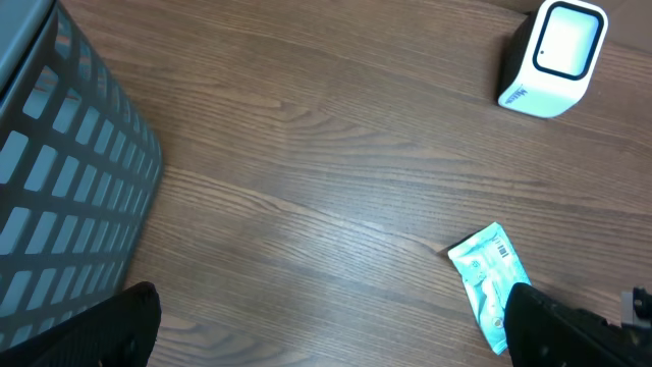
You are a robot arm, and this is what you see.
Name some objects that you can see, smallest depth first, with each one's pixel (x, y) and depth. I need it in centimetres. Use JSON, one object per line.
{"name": "gray plastic basket", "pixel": [80, 167], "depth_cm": 22.6}
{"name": "blue plastic packet", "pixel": [488, 265], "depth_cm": 40.1}
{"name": "white black box device", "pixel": [550, 59], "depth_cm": 40.3}

